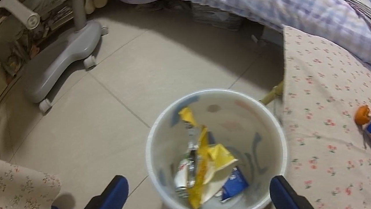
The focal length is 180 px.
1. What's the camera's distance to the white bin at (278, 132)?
Roughly 8.8 inches
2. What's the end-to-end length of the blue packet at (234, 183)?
Roughly 2.5 inches
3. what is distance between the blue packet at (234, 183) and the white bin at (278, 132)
Roughly 6.7 inches
